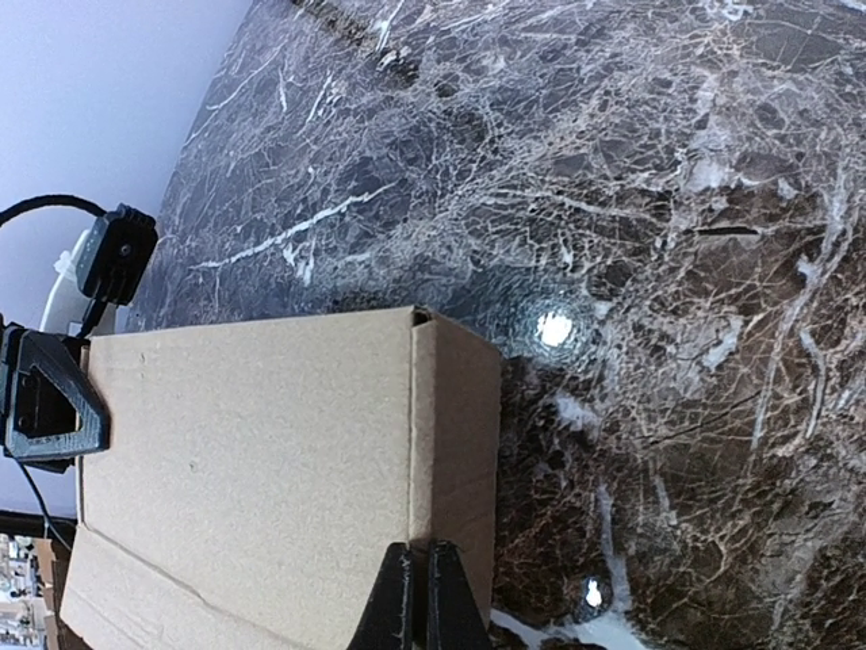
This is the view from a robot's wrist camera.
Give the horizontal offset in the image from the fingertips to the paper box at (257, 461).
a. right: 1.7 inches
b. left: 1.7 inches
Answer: b
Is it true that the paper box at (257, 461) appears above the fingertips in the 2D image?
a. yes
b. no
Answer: a
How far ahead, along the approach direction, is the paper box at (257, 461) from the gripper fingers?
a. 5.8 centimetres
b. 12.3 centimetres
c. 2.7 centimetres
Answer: c
